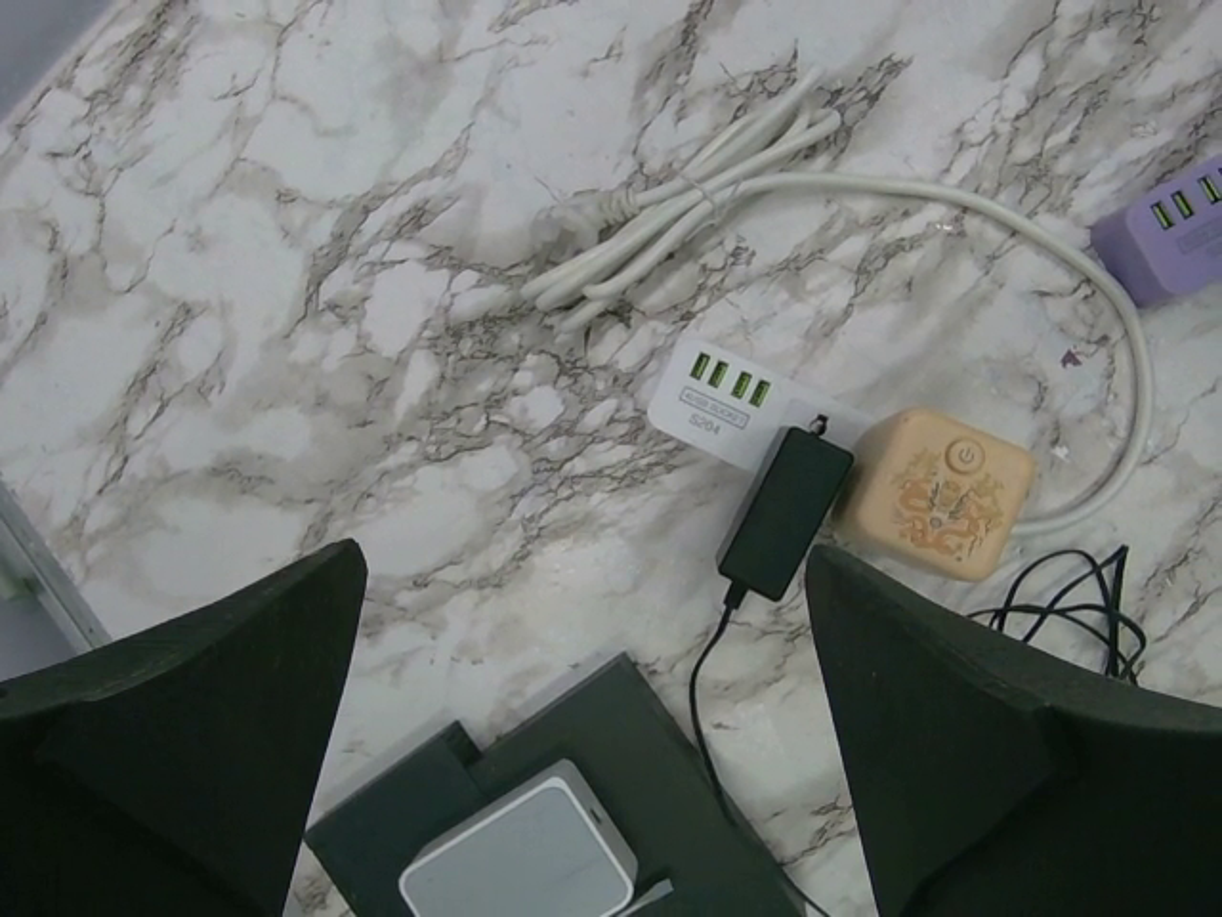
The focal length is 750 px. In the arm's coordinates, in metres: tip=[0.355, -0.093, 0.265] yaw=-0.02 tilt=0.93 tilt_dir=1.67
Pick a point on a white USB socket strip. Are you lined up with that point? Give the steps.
White USB socket strip: at (718, 402)
Going straight down, the gripper lands at: (677, 525)
Offset right in the image ≈ 0.023 m
Offset up in the image ≈ 0.060 m
Image right, in the arm's axes = (cos(yaw), sin(yaw)) = (cos(-0.02), sin(-0.02)) = (1.000, -0.020)
Image up, in the arm's axes = (-sin(yaw), cos(yaw)) = (0.020, 1.000)
Move = offset right · image right + offset up · image up = 0.023 · (1.000, -0.020) + 0.060 · (0.020, 1.000) = (0.024, 0.060) m
New position = tip + move = (0.355, -0.093) + (0.024, 0.060) = (0.379, -0.033) m
Distance to move = √(0.024² + 0.060²) = 0.065 m
Lined up (within 0.02 m)? 0.065 ≥ 0.02, so no
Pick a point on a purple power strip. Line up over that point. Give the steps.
Purple power strip: at (1159, 247)
Going straight down, the gripper lands at: (677, 525)
Offset right in the image ≈ 0.221 m
Offset up in the image ≈ 0.125 m
Image right, in the arm's axes = (cos(yaw), sin(yaw)) = (cos(-0.02), sin(-0.02)) = (1.000, -0.020)
Image up, in the arm's axes = (-sin(yaw), cos(yaw)) = (0.020, 1.000)
Move = offset right · image right + offset up · image up = 0.221 · (1.000, -0.020) + 0.125 · (0.020, 1.000) = (0.224, 0.121) m
New position = tip + move = (0.355, -0.093) + (0.224, 0.121) = (0.579, 0.028) m
Distance to move = √(0.224² + 0.121²) = 0.255 m
Already lined up (within 0.02 m)? 0.255 ≥ 0.02, so no
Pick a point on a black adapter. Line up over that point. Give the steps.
Black adapter: at (791, 497)
Going straight down, the gripper lands at: (677, 525)
Offset right in the image ≈ 0.054 m
Offset up in the image ≈ 0.014 m
Image right, in the arm's axes = (cos(yaw), sin(yaw)) = (cos(-0.02), sin(-0.02)) = (1.000, -0.020)
Image up, in the arm's axes = (-sin(yaw), cos(yaw)) = (0.020, 1.000)
Move = offset right · image right + offset up · image up = 0.054 · (1.000, -0.020) + 0.014 · (0.020, 1.000) = (0.054, 0.013) m
New position = tip + move = (0.355, -0.093) + (0.054, 0.013) = (0.409, -0.080) m
Distance to move = √(0.054² + 0.013²) = 0.056 m
Already lined up (within 0.02 m)? 0.056 ≥ 0.02, so no
